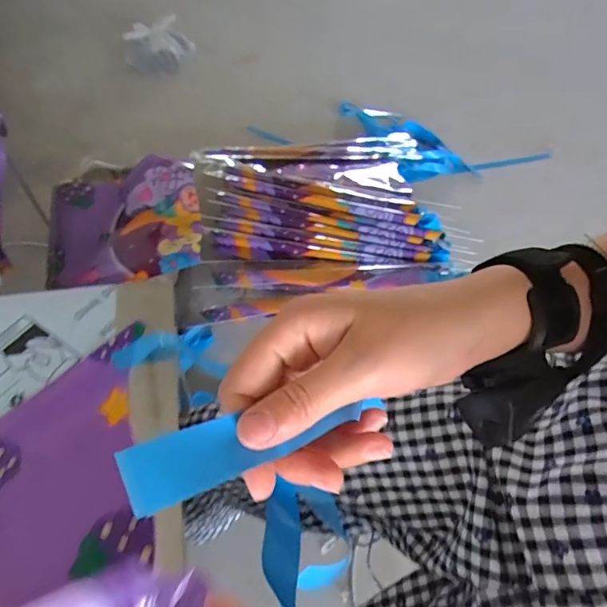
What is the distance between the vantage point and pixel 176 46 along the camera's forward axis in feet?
6.062

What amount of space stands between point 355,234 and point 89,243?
58.7cm

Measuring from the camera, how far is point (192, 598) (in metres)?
0.390

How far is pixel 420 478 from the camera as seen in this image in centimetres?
42.0

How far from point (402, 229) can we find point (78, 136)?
3.589 ft

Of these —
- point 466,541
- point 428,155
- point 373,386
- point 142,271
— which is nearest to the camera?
point 373,386

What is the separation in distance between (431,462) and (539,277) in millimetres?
239

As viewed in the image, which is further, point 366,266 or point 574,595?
point 366,266

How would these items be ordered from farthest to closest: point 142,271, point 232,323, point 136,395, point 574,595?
point 232,323 > point 142,271 > point 136,395 > point 574,595

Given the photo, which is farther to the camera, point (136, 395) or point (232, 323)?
point (232, 323)

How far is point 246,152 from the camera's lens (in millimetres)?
1453

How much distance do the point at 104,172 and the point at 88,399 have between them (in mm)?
791

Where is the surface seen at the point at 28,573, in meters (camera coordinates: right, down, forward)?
(-0.225, 0.221, 0.384)

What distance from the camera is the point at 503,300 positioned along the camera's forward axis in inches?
8.74

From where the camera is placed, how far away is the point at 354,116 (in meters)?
1.775

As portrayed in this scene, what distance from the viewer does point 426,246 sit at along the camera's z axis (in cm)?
111.1

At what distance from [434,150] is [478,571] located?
4.626ft

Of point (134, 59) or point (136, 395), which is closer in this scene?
point (136, 395)

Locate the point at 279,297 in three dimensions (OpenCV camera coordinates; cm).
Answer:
(-5.1, -1.3, 101.9)

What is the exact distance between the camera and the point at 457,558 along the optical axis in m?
0.377

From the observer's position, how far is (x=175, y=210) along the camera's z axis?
3.338ft

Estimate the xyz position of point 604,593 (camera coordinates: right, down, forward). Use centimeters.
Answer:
(18.5, 17.8, 28.9)

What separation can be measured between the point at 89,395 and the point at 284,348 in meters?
0.354
